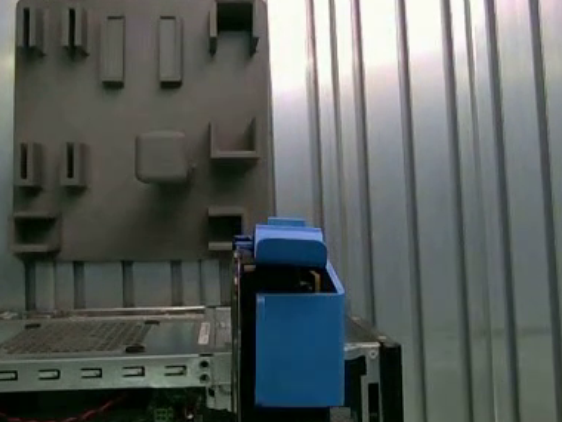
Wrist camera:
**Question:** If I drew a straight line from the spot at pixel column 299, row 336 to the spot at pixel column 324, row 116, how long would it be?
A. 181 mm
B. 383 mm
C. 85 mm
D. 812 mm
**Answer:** B.

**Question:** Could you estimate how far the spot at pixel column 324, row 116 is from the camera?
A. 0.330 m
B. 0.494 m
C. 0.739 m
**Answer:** B.

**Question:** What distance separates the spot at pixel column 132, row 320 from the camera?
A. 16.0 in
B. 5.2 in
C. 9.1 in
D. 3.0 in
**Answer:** A.

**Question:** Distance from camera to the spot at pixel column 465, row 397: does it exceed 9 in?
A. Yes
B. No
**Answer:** A.

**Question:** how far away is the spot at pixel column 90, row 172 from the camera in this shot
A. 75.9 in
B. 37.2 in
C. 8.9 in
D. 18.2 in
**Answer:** D.

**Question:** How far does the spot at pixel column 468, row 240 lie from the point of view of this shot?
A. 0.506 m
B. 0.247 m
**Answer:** A.

